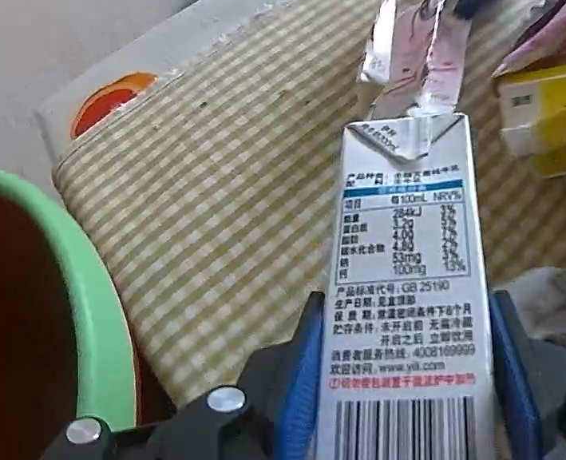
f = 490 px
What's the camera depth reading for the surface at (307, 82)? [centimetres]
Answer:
about 27.7 cm
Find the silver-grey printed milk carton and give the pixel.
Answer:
(403, 320)
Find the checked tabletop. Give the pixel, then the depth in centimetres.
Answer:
(223, 192), 25.4 cm
